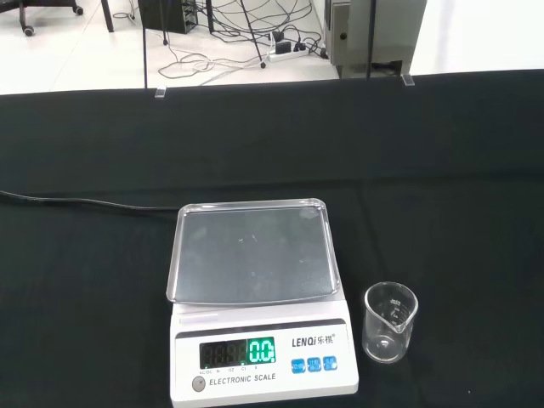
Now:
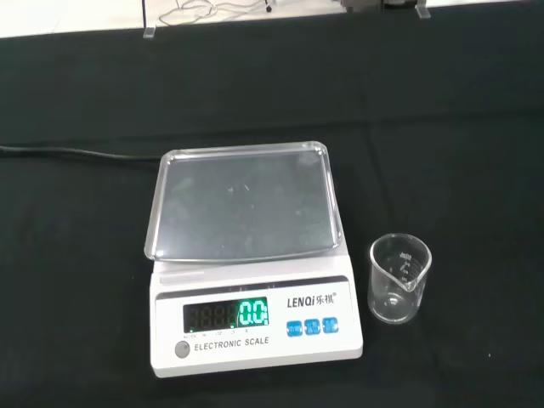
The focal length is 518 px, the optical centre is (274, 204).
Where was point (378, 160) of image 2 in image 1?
[370, 214]
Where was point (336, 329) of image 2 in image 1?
[335, 367]
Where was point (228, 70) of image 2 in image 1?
[233, 129]
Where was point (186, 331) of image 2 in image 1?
[202, 367]
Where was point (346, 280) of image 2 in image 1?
[343, 322]
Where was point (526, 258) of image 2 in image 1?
[501, 305]
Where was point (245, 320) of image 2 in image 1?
[254, 358]
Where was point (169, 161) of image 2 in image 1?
[185, 214]
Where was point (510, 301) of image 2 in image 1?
[487, 343]
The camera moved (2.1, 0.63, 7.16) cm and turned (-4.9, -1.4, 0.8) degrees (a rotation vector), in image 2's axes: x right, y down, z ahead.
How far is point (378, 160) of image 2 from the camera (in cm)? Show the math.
Same point in image 1: (370, 214)
Lens distortion: small
With the camera's turn undone = (370, 214) rotated by (4.9, 1.4, -0.8) degrees = (383, 168)
Shift in y = 168 - 160 = 8 px, too small to triangulate
Depth ≈ 66.6 cm
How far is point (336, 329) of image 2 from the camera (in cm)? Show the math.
Same point in image 1: (335, 367)
Lens distortion: small
With the camera's turn undone = (335, 367) rotated by (4.9, 1.4, -0.8) degrees = (348, 319)
Shift in x = 348 - 336 = 12 px
Pixels from centre = 348 - 274 = 74 px
Depth = (focal length × move right - pixels from centre × move ahead) / shift = (518 × 2.1 - 74 × 7.16) / 12 = (1087.8 - 529.84) / 12 = 557.96 / 12 = 46.5 cm
